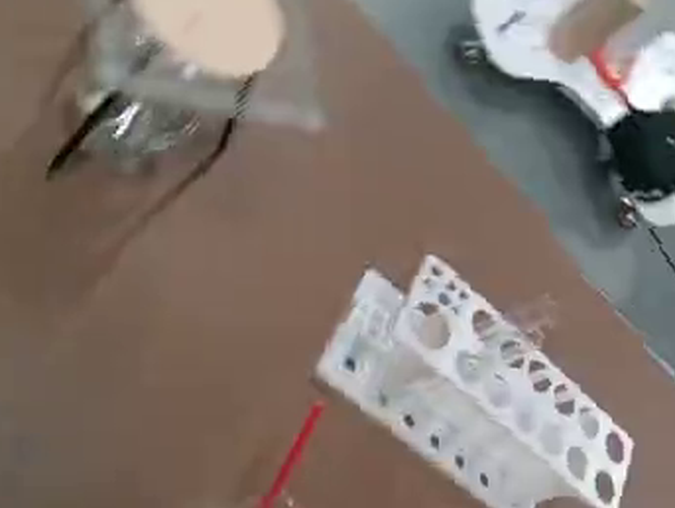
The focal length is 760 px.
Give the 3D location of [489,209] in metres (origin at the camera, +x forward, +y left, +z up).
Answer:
(0.694, -0.138, 0.039)

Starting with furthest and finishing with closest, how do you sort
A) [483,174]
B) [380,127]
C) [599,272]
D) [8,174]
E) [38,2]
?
[599,272], [483,174], [380,127], [38,2], [8,174]

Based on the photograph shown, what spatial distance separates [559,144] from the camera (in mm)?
2154

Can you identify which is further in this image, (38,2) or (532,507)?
(532,507)

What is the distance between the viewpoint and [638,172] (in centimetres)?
199.3

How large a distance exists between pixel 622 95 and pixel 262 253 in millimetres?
1936

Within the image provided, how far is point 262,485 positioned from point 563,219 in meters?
1.72

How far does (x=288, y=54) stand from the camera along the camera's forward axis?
1.463ft

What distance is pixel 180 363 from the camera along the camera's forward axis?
47.8 centimetres

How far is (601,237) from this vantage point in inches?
83.09

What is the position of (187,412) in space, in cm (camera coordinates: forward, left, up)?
(46.9, 9.2, -9.8)

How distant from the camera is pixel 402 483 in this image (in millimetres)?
535

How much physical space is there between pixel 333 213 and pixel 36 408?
26.0cm

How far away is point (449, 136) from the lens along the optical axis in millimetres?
699

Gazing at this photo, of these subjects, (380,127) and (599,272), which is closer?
(380,127)

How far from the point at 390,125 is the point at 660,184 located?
1.56 metres

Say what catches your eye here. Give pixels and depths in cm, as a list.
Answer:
- white tube rack (485, 390): 49.3 cm
- round tan disc (189, 10): 41.6 cm

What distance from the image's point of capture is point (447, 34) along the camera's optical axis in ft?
6.66
